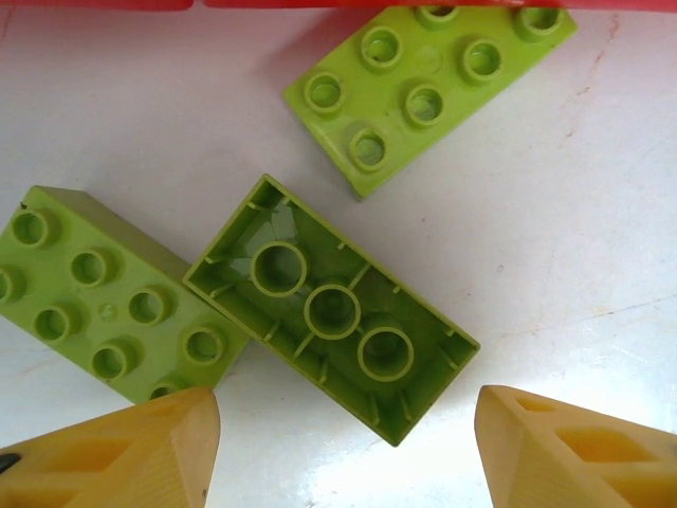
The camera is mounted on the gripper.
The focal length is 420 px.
- Depth reading at the surface at 313,447?
- about 0.122 m
- If I drew a straight line from the worktop near 550,265 to the surface at 313,447, how long would it be?
- about 0.087 m
- From this vantage point, how far off is the worktop near 550,265?
- about 0.118 m
- How far does the surface at 404,40 sit from the surface at 529,144?
- about 0.047 m
- How far away does the surface at 4,184 sit from the point where this was shot?
- about 0.118 m
- What's the distance to the surface at 438,181 from the camera position?
- about 0.117 m
